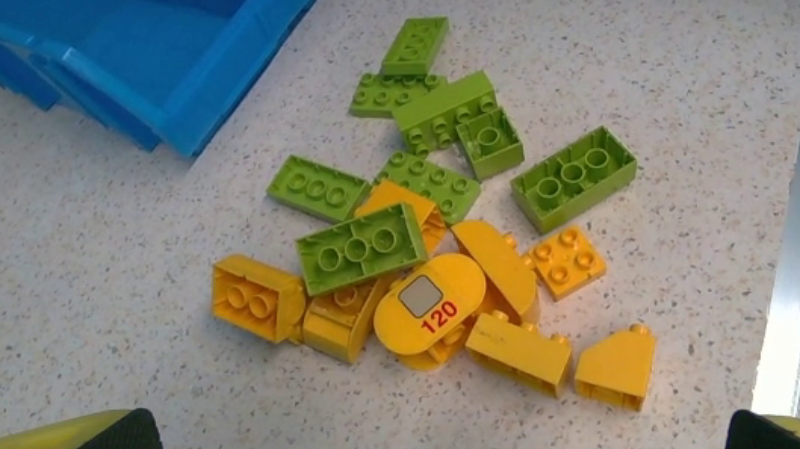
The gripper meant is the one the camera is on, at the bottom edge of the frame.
the lime-green lego at column 582, row 174 L-R distance from jaws (inches): right by 3.0
approach-axis distance from fingertips to the lime-green lego at column 582, row 174 (inches): 9.4
lateral gap from the fingertips to the orange lego at column 566, row 262 (inches): right by 2.6
L/R of the long green brick at column 324, row 191 w.r.t. gripper: left
TCP advance needed to reach the orange lego at column 566, row 262 (inches): 8.2
